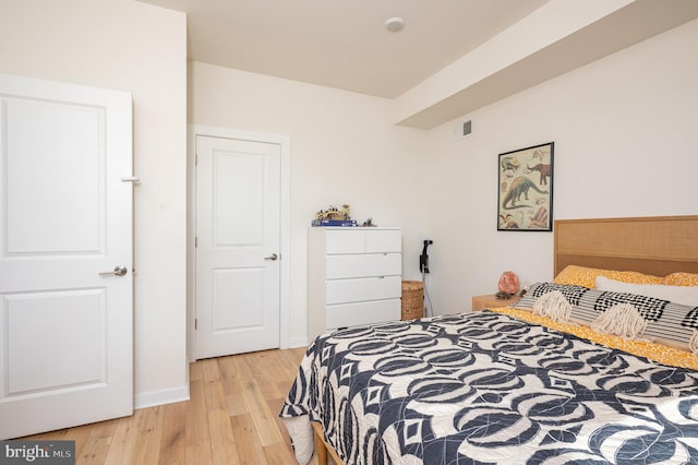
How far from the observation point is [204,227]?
317 centimetres

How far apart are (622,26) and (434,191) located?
7.41 ft

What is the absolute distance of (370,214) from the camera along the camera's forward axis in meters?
3.90

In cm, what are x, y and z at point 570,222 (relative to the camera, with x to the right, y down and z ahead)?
(169, -8, 262)

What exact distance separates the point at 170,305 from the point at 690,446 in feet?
8.42

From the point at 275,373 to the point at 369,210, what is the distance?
196 cm

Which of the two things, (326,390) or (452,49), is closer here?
(326,390)

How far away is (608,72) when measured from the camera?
2.40m

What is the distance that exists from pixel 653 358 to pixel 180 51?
319 cm

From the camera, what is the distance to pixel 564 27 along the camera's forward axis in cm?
216

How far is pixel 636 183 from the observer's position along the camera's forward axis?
226 centimetres

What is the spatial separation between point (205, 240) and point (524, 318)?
266 centimetres

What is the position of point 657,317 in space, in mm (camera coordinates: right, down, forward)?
(1487, 408, 1662)

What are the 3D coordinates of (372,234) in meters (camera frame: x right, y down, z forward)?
(0.24, 0.02, 3.45)

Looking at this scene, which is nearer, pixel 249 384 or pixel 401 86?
pixel 249 384

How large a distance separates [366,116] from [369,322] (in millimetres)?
2257

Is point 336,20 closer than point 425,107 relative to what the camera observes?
Yes

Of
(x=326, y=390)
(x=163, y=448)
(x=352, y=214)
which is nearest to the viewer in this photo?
(x=326, y=390)

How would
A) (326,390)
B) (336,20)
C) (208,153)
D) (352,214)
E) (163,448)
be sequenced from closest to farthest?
1. (326,390)
2. (163,448)
3. (336,20)
4. (208,153)
5. (352,214)

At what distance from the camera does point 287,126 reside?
3.49m

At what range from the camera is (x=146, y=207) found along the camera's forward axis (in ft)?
7.55

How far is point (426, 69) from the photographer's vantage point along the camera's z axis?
3244mm

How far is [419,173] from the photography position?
13.8ft
